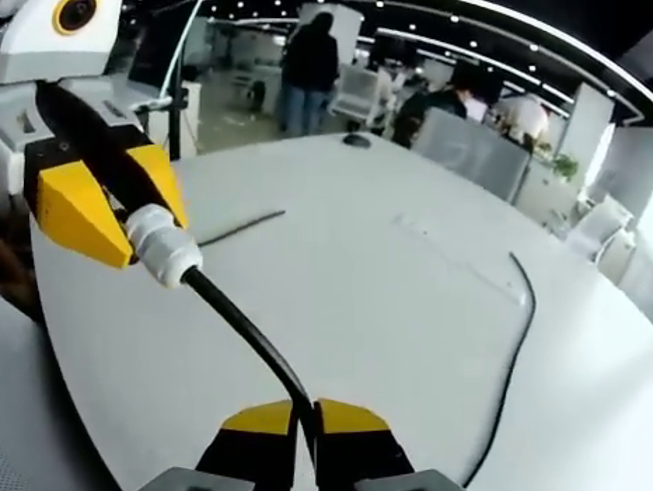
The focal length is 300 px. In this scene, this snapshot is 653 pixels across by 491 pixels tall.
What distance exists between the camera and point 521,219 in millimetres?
853

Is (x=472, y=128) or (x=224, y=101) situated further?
(x=224, y=101)

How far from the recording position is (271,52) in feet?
13.21

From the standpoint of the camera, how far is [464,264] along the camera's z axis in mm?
516

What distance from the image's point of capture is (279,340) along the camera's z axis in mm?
300

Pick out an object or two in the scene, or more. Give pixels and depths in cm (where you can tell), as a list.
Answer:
- gland [161, 247]: 9.0 cm
- cable [240, 324]

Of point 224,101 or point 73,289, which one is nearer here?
point 73,289

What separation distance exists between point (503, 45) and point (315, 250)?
5.43m

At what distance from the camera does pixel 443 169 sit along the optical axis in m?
1.04

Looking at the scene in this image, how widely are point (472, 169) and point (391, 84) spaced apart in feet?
7.84

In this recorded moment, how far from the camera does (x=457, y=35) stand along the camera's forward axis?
12.490 feet

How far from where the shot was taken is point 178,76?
58.8cm

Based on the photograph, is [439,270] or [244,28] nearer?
[439,270]

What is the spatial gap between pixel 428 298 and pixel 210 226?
0.34 metres

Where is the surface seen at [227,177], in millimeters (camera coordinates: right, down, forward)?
(-203, -143, 581)

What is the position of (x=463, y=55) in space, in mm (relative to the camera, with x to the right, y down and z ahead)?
(2425, -3243, 3930)

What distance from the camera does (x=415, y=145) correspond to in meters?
1.12

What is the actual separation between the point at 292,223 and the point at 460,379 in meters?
0.35
